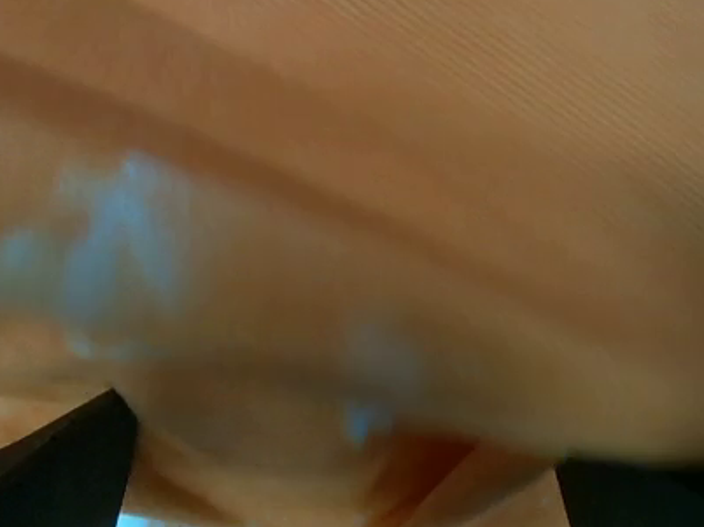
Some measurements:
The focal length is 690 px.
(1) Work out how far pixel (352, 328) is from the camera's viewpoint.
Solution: 13.1 cm.
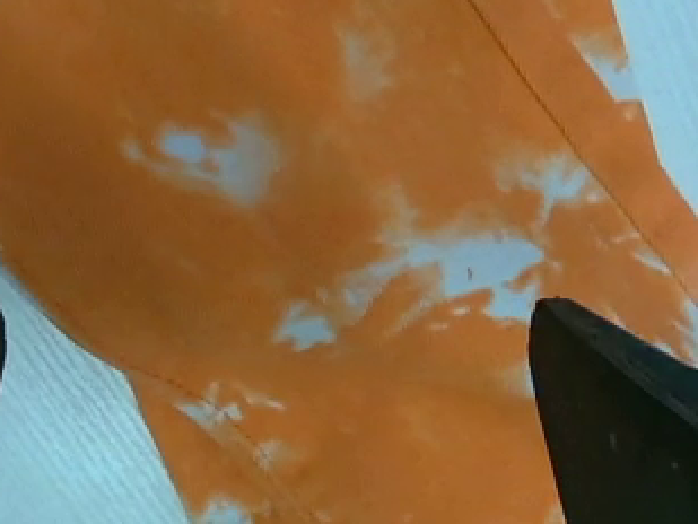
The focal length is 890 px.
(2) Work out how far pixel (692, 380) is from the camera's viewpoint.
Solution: 10.5 cm.
